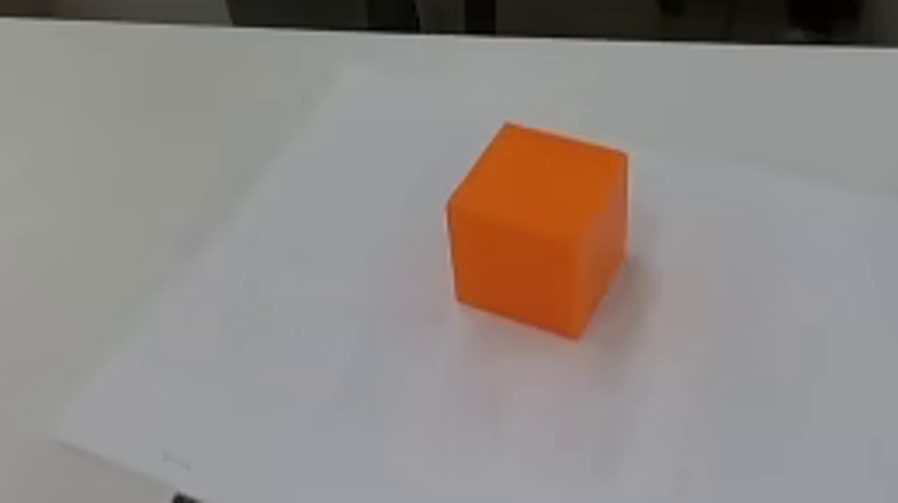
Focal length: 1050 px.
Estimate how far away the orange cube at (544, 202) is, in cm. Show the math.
Actual size ≈ 6.8 cm
Opposite edges: (509, 316), (565, 137)
Size in the image = √((565 − 509)² + (316 − 137)²) = 188 px
Depth = focal length × actual size ÷ size in the image = 1050 × 6.8 ÷ 188 = 38.0 cm
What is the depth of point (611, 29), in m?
2.36
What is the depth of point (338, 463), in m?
0.34
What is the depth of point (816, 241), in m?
0.40
